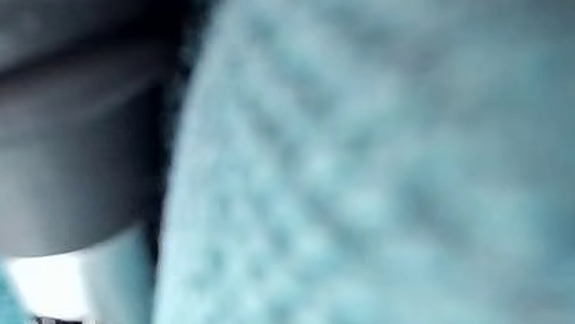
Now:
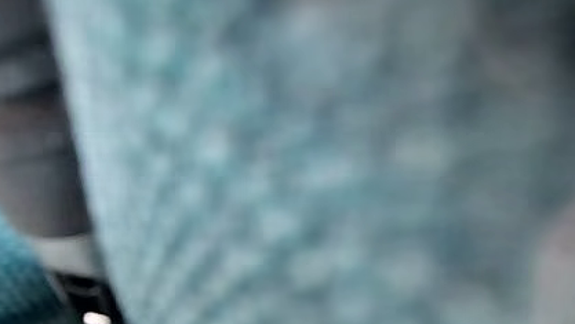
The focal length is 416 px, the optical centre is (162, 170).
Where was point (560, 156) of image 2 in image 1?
out of view
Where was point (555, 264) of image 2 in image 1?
out of view
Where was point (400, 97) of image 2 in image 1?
out of view
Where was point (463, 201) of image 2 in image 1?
out of view
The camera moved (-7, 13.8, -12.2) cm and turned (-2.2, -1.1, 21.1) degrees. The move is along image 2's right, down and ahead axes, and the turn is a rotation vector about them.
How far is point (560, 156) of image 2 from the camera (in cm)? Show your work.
Same point in image 1: out of view, so can't triangulate
Estimated depth ≈ 3.9 cm
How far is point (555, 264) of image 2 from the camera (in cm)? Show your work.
Same point in image 1: out of view, so can't triangulate
Estimated depth ≈ 4.2 cm
